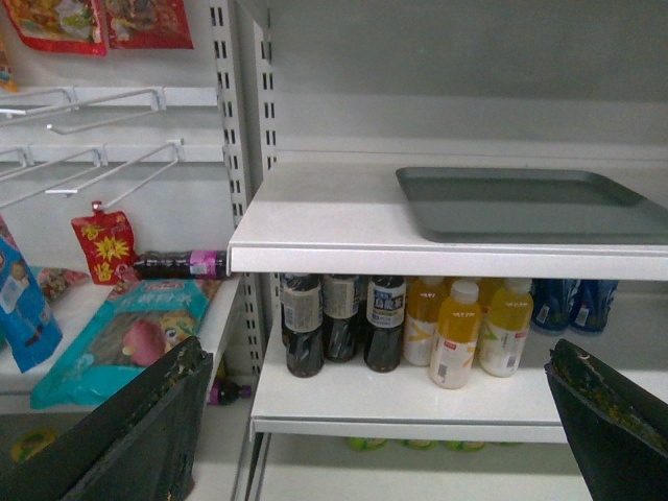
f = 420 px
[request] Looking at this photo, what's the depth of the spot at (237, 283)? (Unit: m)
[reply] 0.865
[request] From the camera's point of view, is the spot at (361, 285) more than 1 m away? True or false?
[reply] False.
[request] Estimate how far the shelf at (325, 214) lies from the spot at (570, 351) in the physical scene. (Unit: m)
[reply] 0.495
